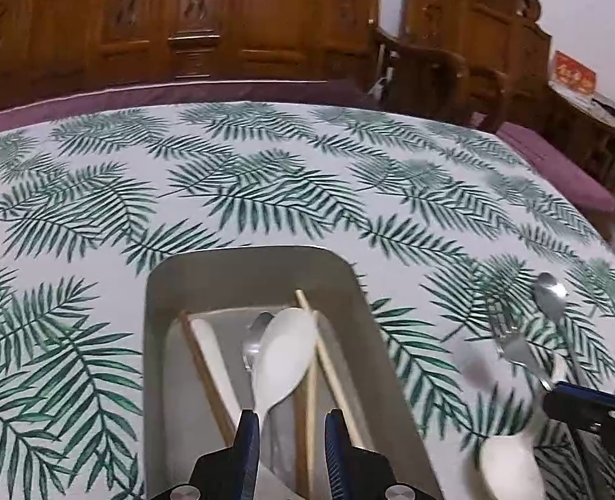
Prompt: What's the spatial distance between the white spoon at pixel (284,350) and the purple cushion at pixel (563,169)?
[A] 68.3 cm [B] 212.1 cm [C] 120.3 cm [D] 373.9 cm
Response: [C] 120.3 cm

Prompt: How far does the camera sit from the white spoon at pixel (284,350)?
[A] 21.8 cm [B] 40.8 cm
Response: [A] 21.8 cm

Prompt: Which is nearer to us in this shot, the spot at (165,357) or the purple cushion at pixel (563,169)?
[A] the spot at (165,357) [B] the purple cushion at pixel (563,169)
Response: [A] the spot at (165,357)

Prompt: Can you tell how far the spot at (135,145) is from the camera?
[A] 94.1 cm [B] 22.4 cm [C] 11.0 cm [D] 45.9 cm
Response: [D] 45.9 cm

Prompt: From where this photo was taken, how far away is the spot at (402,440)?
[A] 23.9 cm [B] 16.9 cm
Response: [B] 16.9 cm

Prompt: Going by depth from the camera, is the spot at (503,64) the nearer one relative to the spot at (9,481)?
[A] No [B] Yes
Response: [A] No

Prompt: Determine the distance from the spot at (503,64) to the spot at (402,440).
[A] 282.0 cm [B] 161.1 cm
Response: [B] 161.1 cm

